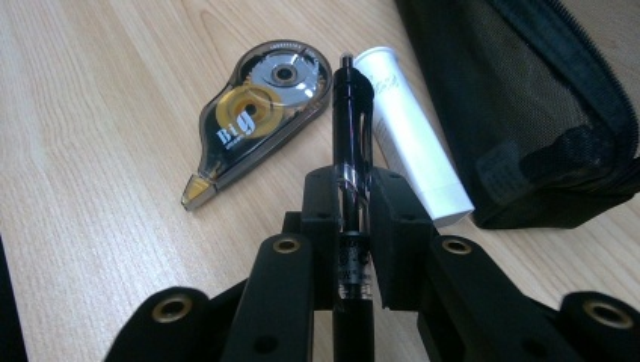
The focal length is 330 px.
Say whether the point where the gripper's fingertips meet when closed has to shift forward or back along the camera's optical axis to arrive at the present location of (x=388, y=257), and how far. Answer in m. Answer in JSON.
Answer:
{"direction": "back", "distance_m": 0.033}

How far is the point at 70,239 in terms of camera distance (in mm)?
129

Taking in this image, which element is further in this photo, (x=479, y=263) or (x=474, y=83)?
(x=474, y=83)

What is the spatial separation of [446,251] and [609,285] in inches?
4.64

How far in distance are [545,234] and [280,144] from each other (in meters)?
0.127

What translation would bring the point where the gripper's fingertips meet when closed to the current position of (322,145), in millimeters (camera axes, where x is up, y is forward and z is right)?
(24, 48, -7)

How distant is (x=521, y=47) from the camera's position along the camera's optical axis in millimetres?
105

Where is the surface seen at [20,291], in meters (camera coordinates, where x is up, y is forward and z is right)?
(-0.041, 0.119, -0.109)

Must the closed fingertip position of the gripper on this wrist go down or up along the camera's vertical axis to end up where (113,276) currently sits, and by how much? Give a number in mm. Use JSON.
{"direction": "down", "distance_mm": 30}

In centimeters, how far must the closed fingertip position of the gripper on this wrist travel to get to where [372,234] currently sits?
2.1

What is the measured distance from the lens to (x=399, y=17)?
0.217m

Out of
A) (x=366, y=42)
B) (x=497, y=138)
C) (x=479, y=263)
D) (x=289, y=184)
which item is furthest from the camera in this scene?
(x=366, y=42)

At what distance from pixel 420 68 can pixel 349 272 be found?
0.138m

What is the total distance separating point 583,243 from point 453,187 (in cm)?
7.1

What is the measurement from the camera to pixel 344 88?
11.7 cm

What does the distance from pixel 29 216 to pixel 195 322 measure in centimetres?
12.4

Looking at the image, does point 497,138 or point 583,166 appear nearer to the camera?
point 583,166

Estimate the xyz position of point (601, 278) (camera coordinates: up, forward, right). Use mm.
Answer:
(-41, 138, 119)

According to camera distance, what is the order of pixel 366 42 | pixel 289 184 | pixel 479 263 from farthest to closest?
pixel 366 42 → pixel 289 184 → pixel 479 263

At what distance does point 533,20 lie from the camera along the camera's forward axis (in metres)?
0.101

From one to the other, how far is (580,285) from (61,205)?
0.218 m

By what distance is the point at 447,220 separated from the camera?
0.437 ft

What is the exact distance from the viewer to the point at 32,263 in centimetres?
12.4

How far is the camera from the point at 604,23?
0.232 m

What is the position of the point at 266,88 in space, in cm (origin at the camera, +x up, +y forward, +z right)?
(4.4, 15.8, -2.6)

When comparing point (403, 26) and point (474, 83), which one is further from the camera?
point (403, 26)

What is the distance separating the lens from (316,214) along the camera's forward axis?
8.0 cm
